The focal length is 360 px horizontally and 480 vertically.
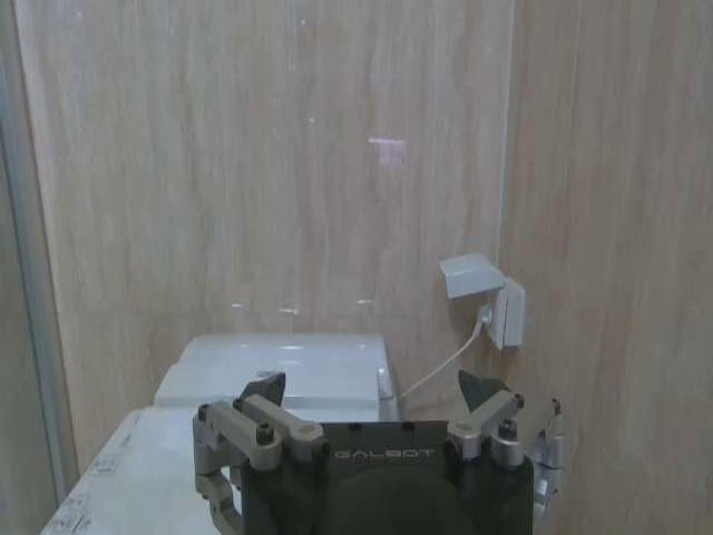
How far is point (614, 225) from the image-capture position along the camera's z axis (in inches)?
18.10

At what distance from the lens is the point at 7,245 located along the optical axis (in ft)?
2.498

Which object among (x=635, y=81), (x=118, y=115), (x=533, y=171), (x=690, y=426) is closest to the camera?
(x=690, y=426)

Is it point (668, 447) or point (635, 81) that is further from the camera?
point (635, 81)

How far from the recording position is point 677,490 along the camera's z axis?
37.6 cm

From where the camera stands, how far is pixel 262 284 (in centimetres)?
83.3

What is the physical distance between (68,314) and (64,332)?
0.121 ft

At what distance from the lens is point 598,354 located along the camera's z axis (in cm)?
48.4

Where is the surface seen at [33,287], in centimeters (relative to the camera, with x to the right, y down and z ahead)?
(-73.2, 2.2, 80.2)

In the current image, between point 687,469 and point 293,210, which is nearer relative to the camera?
point 687,469

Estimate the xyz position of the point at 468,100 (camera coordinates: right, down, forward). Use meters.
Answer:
(0.231, -0.277, 0.769)

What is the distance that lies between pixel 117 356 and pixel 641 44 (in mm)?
1075

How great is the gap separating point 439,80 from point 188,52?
529 millimetres

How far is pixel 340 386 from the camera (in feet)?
1.954

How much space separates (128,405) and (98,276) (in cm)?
24.8

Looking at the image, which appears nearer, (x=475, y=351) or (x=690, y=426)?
(x=690, y=426)

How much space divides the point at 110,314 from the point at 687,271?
1042mm

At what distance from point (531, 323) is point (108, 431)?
100.8 centimetres

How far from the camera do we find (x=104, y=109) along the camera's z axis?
769 millimetres

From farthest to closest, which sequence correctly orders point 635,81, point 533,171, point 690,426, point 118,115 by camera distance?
1. point 118,115
2. point 533,171
3. point 635,81
4. point 690,426

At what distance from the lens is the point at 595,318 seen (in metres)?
0.492

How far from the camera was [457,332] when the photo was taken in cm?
85.9

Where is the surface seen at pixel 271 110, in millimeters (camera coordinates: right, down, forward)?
(-190, -261, 771)
